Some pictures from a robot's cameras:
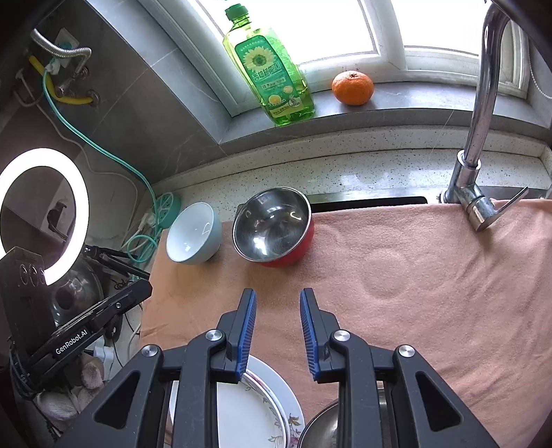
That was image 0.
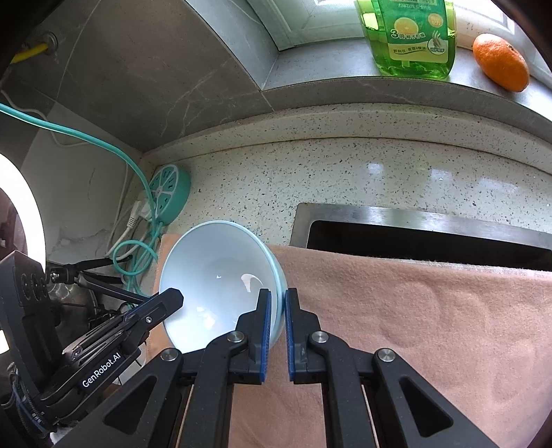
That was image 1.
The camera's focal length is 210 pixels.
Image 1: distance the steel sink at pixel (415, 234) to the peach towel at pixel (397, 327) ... 9.3 cm
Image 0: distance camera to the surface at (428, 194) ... 27.9 cm
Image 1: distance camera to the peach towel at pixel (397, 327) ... 13.4 cm
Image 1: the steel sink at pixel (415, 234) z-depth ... 17.8 cm
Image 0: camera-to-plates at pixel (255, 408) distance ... 18.4 cm
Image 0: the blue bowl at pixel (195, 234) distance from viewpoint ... 36.4 cm
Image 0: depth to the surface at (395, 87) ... 31.2 cm
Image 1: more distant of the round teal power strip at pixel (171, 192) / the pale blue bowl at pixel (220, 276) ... the round teal power strip
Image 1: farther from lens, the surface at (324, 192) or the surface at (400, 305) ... the surface at (324, 192)
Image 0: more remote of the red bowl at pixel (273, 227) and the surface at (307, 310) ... the red bowl at pixel (273, 227)
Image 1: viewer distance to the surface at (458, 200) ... 16.7 cm
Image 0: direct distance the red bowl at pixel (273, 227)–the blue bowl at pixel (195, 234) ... 15.0 cm
